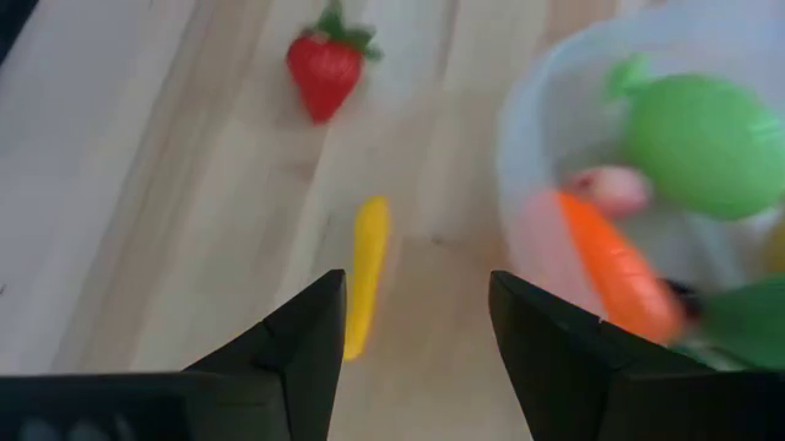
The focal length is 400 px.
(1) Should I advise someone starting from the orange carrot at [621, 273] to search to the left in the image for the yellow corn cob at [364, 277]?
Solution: Yes
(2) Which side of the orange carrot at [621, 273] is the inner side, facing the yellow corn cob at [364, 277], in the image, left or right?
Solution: Left
